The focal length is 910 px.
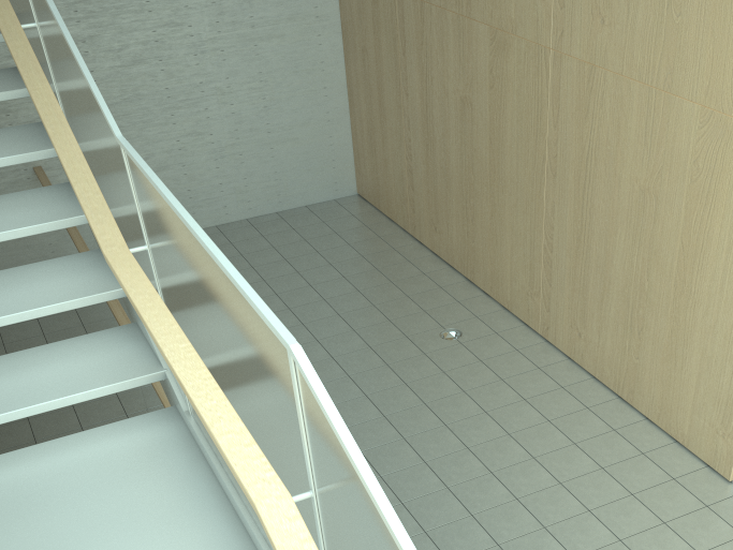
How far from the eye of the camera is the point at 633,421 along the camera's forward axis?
619 cm

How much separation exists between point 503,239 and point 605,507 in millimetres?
2819

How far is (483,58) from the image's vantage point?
741cm

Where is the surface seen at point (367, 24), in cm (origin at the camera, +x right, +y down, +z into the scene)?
(4, -212, 924)

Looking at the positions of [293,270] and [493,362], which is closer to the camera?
[493,362]

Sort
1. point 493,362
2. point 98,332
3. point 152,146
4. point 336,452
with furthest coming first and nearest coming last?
point 152,146 → point 493,362 → point 98,332 → point 336,452

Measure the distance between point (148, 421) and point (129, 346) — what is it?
405mm

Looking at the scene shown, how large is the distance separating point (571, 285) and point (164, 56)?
4487mm

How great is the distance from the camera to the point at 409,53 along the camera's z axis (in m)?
8.56

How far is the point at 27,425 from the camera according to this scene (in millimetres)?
6773

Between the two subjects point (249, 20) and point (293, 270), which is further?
point (249, 20)

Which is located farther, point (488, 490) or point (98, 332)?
point (488, 490)

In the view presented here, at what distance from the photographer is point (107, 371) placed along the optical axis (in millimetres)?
3811

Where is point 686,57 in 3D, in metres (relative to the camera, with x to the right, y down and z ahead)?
(1.72, -1.12, 5.36)

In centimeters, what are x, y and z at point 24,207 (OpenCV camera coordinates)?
(-156, -27, 461)

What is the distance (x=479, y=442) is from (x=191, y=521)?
131 inches

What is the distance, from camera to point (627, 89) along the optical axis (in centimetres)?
588

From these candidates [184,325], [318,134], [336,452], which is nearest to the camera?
[336,452]

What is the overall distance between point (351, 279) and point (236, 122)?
2108 mm

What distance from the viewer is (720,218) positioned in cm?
526

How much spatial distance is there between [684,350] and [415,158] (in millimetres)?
3791

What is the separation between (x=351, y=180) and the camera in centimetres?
1040

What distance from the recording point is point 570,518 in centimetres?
531
